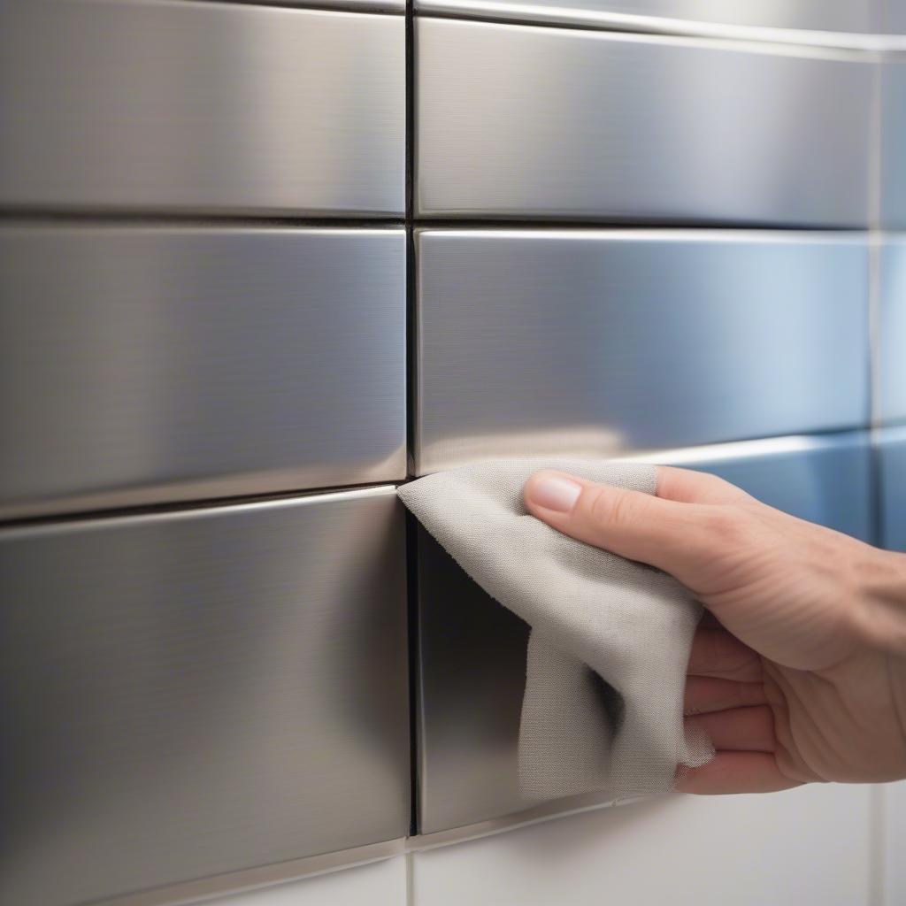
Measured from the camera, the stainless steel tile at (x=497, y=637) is 438 millimeters away.
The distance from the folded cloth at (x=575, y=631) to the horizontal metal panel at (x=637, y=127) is 173 millimeters.
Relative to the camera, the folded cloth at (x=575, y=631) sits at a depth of 387 millimeters.
